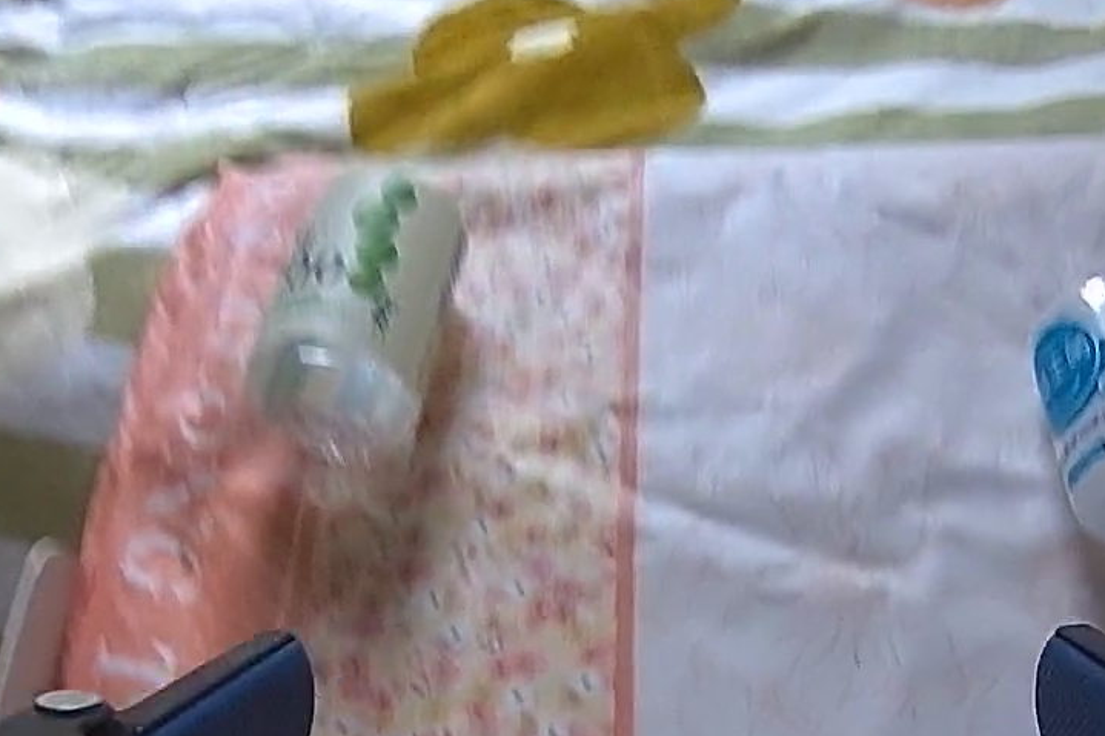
> If you stood opposite the camera facing the lens, which side is the green-labelled cup on, right or left?
right
> From which side should air be blown at the green-labelled cup to move it toward the photo's middle, right or left?
left
